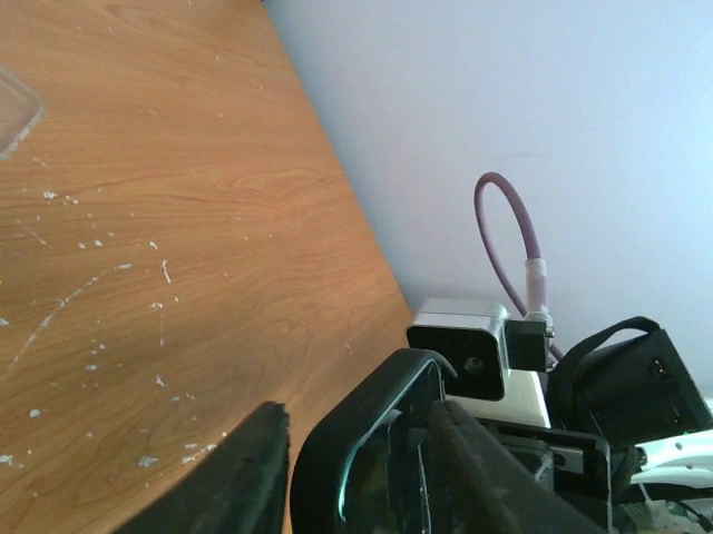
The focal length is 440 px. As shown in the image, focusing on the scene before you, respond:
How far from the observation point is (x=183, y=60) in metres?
0.48

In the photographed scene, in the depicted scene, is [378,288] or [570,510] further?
[378,288]

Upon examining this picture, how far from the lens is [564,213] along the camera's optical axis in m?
0.65

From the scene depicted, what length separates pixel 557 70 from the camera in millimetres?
617

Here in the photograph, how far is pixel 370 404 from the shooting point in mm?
119

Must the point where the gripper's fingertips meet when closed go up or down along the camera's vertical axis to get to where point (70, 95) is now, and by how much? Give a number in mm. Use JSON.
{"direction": "up", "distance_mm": 173}

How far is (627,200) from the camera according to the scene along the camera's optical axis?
61.3 centimetres

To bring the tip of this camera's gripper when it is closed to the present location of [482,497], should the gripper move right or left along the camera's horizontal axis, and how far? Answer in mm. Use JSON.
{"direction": "right", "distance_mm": 16}

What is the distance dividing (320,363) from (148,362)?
0.668 feet

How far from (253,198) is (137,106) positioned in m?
0.15

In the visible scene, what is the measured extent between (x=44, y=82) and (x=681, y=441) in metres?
0.55

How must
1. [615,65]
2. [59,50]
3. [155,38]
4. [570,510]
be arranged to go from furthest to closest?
[615,65] > [155,38] > [59,50] > [570,510]

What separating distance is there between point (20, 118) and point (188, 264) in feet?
0.51

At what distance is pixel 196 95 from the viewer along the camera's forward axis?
18.90 inches

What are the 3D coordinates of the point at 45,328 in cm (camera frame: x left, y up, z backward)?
(18.8, -3.7, -26.4)

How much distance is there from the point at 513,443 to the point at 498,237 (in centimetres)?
53.7

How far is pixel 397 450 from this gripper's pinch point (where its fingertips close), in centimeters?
3.1

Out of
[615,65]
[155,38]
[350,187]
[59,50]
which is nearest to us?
[59,50]

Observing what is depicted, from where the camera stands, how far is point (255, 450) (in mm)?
70

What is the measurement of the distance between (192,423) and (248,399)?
0.201ft

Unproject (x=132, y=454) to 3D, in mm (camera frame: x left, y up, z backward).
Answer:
(142, -120, -278)

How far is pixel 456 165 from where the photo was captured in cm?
69.9

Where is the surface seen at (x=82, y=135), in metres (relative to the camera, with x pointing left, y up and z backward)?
(0.212, 0.105, -0.339)

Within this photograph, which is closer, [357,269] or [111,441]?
[111,441]

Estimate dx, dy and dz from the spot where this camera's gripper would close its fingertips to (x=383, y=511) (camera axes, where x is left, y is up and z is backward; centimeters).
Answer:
(-0.7, -2.7, -1.5)

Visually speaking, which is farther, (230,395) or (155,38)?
(155,38)

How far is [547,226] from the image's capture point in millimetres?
663
